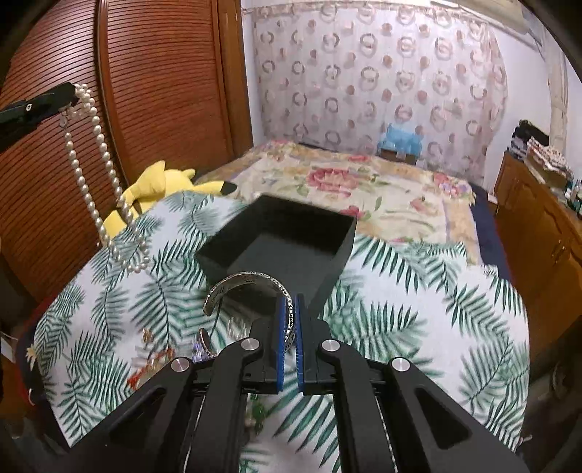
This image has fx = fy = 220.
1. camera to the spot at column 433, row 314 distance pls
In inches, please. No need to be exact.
8 inches
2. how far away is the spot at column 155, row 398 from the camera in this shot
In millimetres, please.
50 millimetres
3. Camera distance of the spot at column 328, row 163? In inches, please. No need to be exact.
48 inches
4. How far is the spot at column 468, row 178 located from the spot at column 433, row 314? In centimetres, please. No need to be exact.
196 centimetres
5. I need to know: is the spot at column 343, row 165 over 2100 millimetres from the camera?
nope
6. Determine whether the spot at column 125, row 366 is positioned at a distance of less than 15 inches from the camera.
yep
